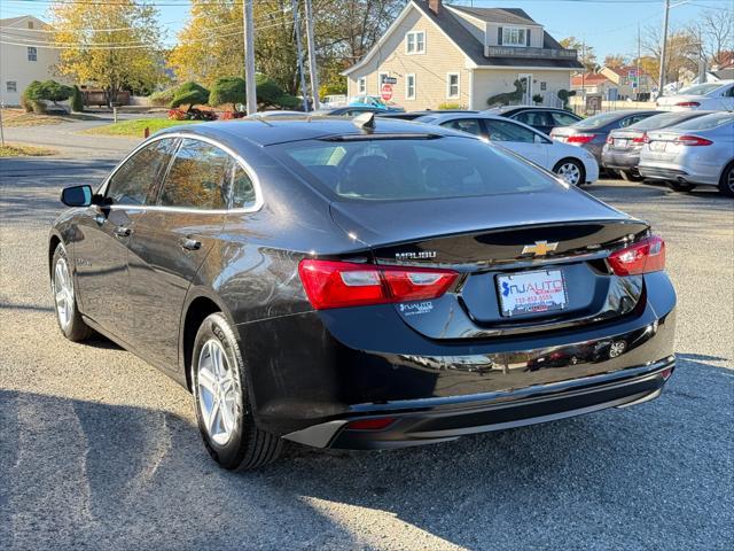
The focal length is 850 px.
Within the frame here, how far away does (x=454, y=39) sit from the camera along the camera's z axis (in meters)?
52.3

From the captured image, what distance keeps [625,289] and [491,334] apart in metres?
0.73

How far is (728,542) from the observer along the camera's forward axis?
10.9ft

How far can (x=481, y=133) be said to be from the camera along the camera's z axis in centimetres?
1486

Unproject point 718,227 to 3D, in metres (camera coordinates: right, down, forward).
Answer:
(4.79, -0.65, 11.56)

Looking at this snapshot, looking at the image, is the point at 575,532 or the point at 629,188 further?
the point at 629,188

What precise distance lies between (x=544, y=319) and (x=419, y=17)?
54.0 meters

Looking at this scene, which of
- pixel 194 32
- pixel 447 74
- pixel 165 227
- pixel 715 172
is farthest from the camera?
pixel 194 32

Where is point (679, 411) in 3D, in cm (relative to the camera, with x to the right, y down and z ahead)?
(173, 75, 469)

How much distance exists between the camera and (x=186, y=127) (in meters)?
4.88

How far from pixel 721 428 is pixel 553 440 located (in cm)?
92

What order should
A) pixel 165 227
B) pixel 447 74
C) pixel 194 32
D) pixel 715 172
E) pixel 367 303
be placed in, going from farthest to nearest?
pixel 194 32, pixel 447 74, pixel 715 172, pixel 165 227, pixel 367 303

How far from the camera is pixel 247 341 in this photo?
11.7 ft

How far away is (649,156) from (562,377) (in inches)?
521

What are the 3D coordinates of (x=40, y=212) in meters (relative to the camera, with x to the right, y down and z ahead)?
(-5.05, -0.97, 13.15)

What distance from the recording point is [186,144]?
471cm

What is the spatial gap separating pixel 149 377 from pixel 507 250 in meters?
2.83

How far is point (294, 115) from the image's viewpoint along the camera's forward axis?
5.16m

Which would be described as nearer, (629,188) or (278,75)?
(629,188)

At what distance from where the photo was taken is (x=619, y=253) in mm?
3613

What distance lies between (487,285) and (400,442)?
0.69 m

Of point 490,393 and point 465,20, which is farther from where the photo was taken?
point 465,20
